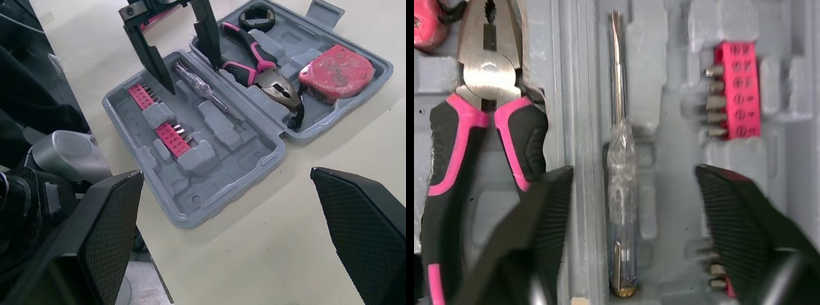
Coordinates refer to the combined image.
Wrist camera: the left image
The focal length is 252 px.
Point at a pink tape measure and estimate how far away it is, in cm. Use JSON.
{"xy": [339, 67], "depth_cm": 24.0}
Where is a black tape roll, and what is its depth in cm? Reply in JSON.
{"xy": [257, 15], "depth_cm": 32.7}
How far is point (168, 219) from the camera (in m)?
0.231
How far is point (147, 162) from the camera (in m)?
0.248
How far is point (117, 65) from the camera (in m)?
0.363
